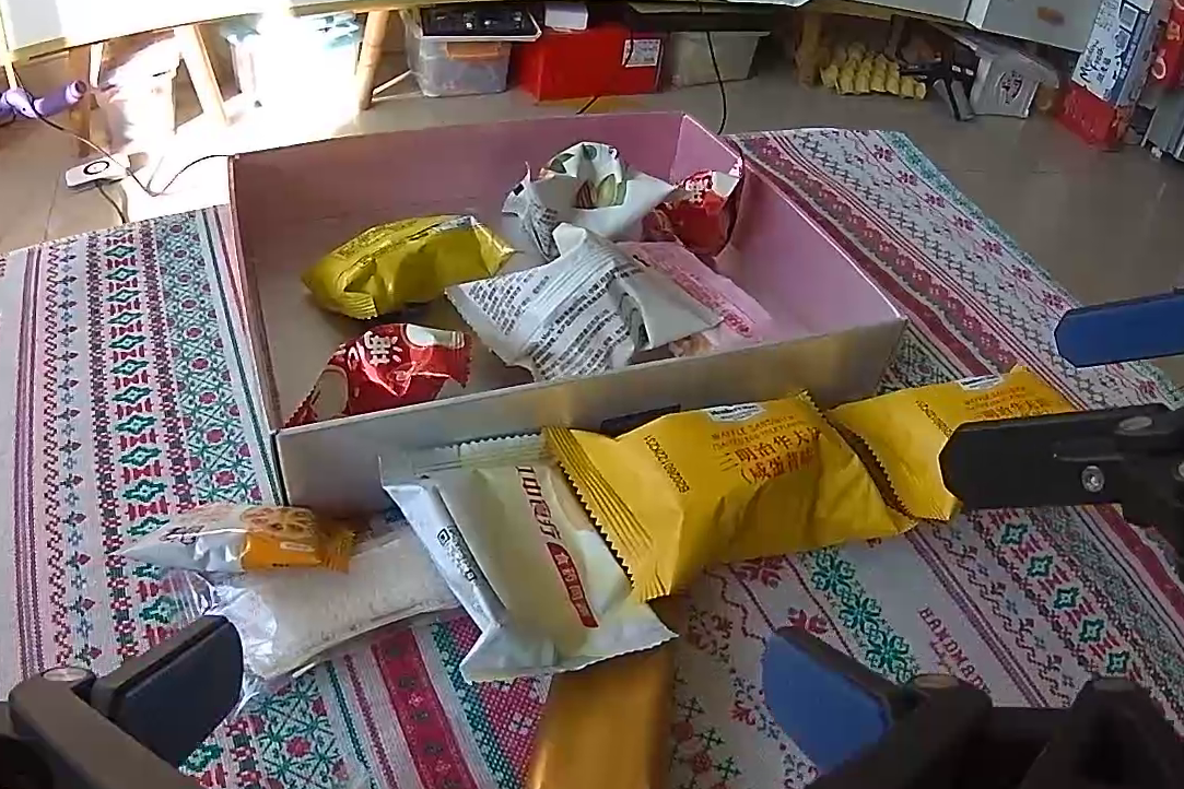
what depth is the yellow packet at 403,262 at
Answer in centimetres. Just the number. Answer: 31.9
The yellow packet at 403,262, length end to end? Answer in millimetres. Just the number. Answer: 82
